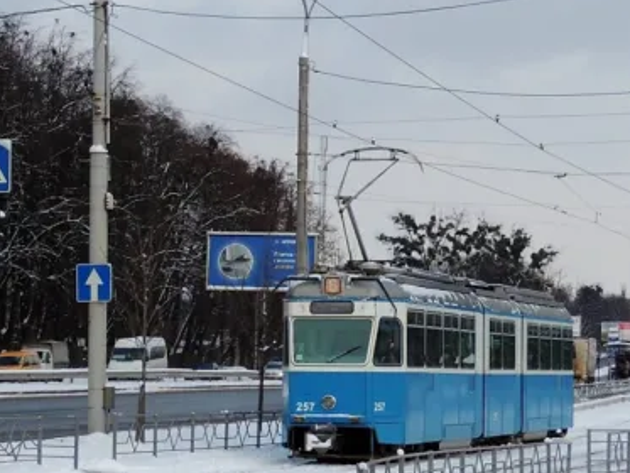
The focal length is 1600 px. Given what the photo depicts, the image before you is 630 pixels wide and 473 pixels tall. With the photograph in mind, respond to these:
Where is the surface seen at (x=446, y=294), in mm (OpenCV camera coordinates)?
(2309, 1021, 28036)

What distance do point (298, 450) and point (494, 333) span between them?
556cm

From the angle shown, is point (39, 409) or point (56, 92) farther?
point (56, 92)

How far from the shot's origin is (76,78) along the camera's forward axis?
72.0 m

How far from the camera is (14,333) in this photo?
76.6 meters

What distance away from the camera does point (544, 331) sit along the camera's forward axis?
34473 millimetres

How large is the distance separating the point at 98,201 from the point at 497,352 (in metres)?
9.11

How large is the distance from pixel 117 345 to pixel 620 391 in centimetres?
2238

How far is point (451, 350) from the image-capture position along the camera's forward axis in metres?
28.0

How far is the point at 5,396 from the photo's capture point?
5018 centimetres

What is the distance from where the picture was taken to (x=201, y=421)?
95.8ft

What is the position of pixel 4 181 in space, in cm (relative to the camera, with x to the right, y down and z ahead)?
(-410, -72, 2113)

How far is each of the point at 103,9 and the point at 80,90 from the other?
4672 centimetres

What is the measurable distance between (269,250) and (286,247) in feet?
2.77

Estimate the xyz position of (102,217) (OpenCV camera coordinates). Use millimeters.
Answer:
(-3412, -312, 25690)

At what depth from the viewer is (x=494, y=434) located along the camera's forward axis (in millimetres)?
30411

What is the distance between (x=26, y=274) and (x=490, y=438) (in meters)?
40.6

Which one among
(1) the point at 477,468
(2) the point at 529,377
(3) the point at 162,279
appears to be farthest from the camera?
(3) the point at 162,279

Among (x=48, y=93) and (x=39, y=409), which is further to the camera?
(x=48, y=93)

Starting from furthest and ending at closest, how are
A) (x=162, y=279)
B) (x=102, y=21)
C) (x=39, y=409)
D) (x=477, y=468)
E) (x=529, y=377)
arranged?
1. (x=162, y=279)
2. (x=39, y=409)
3. (x=529, y=377)
4. (x=102, y=21)
5. (x=477, y=468)

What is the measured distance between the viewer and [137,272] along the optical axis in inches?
2151

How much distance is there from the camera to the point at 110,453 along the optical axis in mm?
25270

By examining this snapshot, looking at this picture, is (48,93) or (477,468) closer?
(477,468)
